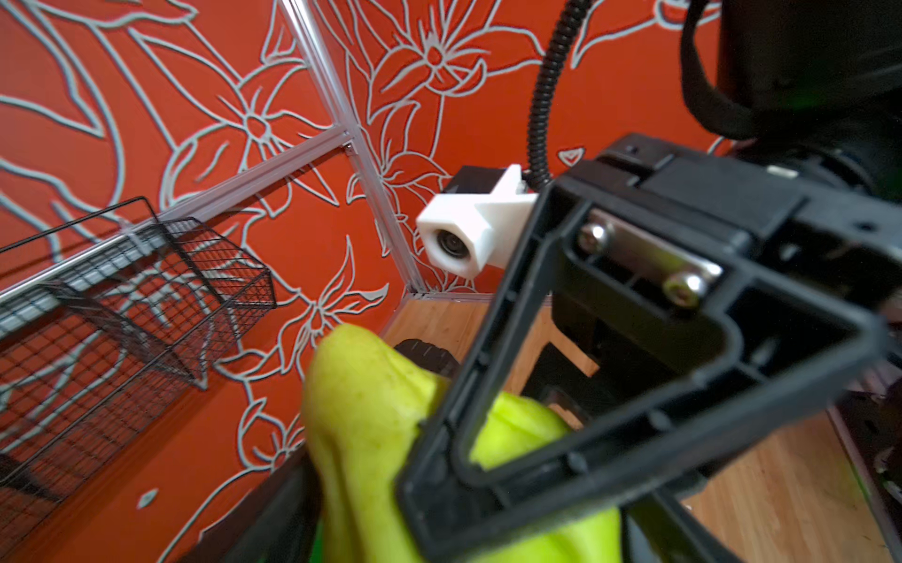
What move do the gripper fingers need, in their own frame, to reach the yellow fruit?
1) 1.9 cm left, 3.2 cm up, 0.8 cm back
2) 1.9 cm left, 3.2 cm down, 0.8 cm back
1)

